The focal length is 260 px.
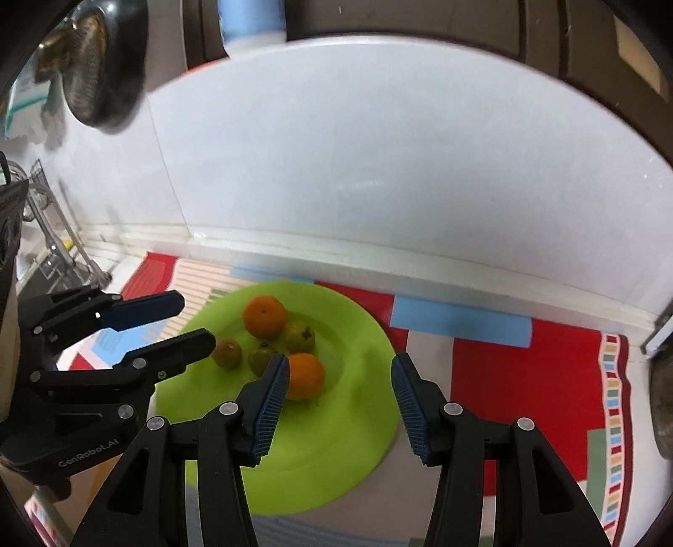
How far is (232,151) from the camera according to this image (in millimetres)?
202

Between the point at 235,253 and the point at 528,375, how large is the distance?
34.2 cm

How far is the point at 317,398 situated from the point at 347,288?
0.12 metres

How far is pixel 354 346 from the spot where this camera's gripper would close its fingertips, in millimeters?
93

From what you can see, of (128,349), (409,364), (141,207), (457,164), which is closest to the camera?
(409,364)

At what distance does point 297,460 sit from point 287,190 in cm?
22.7

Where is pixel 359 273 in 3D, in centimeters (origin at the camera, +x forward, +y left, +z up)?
(25.3, -1.9, 1.5)

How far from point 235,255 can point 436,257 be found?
8.68 inches

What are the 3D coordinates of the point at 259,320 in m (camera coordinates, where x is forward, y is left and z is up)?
(0.218, 0.071, -0.027)

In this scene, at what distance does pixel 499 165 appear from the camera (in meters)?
0.15

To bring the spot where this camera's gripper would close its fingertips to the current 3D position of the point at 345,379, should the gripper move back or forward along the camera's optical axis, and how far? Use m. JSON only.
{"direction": "forward", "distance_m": 0.076}

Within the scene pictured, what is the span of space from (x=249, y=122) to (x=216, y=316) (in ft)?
0.62

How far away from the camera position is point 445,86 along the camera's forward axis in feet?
0.41

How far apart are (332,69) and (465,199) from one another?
0.14m

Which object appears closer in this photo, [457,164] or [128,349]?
[457,164]

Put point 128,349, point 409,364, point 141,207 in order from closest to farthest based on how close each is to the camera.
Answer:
point 409,364
point 128,349
point 141,207

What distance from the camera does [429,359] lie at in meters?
0.22

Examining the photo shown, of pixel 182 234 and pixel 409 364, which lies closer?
pixel 409 364

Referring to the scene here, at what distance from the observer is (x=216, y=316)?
0.24 meters

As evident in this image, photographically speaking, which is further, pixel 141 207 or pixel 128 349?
pixel 141 207

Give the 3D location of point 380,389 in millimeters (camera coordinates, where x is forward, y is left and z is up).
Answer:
(189, -31, -77)

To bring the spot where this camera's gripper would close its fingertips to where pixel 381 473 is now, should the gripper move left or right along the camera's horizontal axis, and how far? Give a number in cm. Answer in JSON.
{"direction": "right", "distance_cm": 3.0}

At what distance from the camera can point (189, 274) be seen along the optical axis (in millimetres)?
298

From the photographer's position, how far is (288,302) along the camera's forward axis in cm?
25.3

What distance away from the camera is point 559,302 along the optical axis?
204 mm

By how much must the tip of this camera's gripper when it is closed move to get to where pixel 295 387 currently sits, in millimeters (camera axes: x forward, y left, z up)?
(44, 33, -33)

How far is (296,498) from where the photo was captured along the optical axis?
132mm
